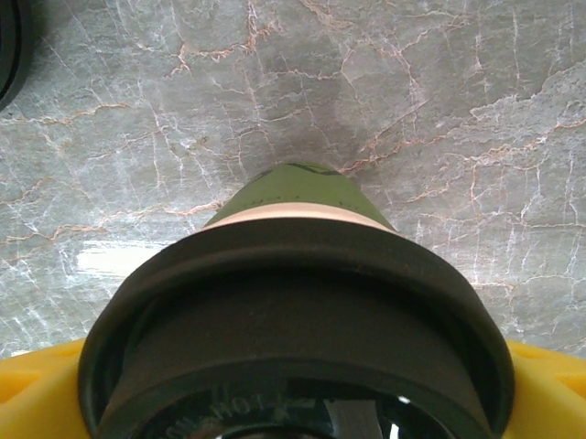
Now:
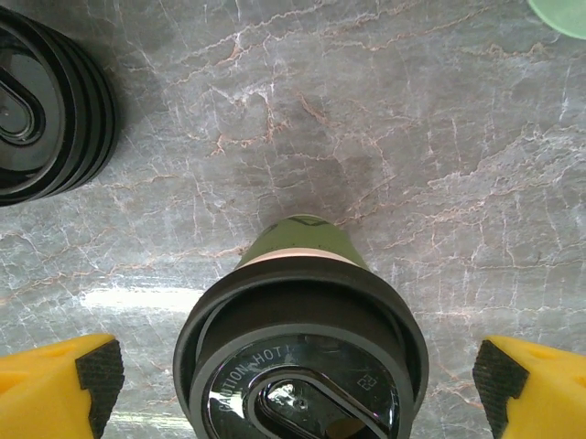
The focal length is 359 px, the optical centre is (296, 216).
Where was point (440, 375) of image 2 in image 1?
hidden
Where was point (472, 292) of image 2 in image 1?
[519, 257]
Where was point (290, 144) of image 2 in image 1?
[281, 56]
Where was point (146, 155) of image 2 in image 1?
[83, 76]
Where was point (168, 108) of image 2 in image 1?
[106, 3]
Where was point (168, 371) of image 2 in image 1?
hidden
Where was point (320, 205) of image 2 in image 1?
[323, 143]
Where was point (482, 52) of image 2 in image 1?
out of view
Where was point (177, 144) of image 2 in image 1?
[123, 58]
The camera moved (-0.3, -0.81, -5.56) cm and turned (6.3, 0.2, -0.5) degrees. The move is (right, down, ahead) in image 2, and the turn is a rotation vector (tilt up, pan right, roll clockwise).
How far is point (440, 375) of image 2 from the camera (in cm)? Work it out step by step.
Same point in image 1: hidden, so can't triangulate
Estimated depth ~ 25.4 cm
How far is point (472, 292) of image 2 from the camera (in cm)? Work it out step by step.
Same point in image 1: (519, 257)
Lens distortion: small
With the camera's turn undone = (519, 257) rotated by (-6.3, -0.2, 0.5) degrees = (521, 300)
Parallax in x = 521 - 472 = 49 px
Pixels from centre = 521 - 296 = 225 px
Depth = (focal length * move right - pixels from centre * move ahead) / parallax = (359 * (-0.3) - 225 * (-5.56)) / 49 = (-107.7 - (-1251)) / 49 = 1143.3 / 49 = 23.3 cm
